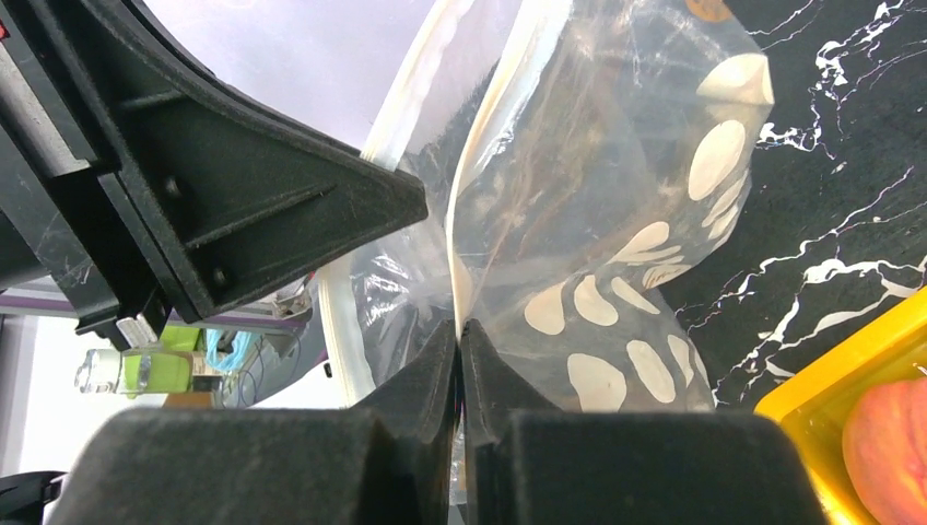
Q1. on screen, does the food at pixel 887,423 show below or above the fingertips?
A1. below

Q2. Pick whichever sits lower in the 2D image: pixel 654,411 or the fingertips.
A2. pixel 654,411

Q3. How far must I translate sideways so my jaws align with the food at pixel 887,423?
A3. 0.189 metres right

